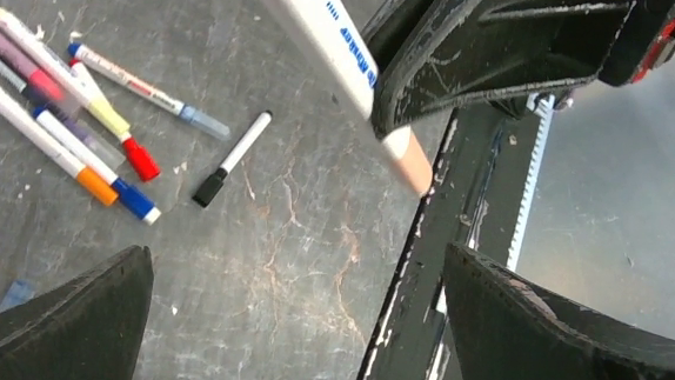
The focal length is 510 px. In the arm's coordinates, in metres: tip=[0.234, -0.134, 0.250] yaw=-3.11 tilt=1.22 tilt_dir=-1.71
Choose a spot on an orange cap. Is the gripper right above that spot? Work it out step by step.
Orange cap: at (87, 177)
Spot straight below the gripper: (157, 313)
Gap right in the picture ≈ -0.056 m
Gap up in the picture ≈ 0.091 m
Picture right, in the arm's axes = (cos(yaw), sin(yaw)) = (cos(-3.11), sin(-3.11)) = (-1.000, -0.032)
Picture up, in the arm's axes = (-sin(yaw), cos(yaw)) = (0.032, -1.000)
Move = gap right × picture right + gap up × picture up = -0.056 × (-1.000, -0.032) + 0.091 × (0.032, -1.000) = (0.059, -0.089) m
Target = tip + move = (0.234, -0.134) + (0.059, -0.089) = (0.293, -0.223) m
Distance to move = √(0.059² + (-0.089)²) = 0.107 m
Lined up (within 0.02 m)? 0.107 ≥ 0.02, so no
